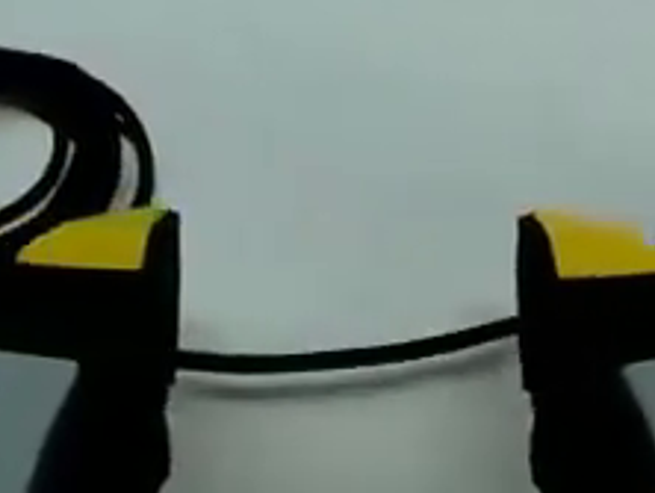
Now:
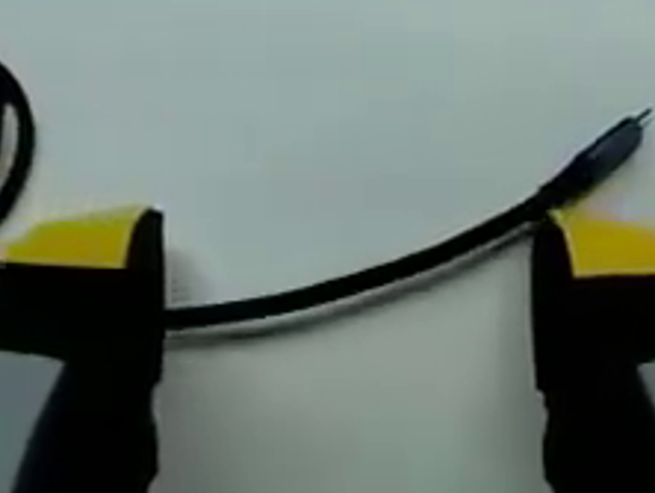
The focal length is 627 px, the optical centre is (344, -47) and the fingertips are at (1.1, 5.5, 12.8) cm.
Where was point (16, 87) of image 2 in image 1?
[134, 119]
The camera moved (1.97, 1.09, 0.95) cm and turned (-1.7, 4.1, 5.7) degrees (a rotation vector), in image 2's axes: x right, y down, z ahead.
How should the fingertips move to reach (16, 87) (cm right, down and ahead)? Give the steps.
Same point in image 1: (134, 119)
Lens distortion: too large to triangulate
Depth ~ 16.0 cm
Right of the camera ~ -9.5 cm
Down from the camera ~ 3.9 cm
From the fingertips = (right, down, depth) - fingertips = (-9.5, 3.9, 16.0) - (1.1, 5.5, 12.8) = (-10.6, -1.6, 3.2) cm
Between the fingers? no
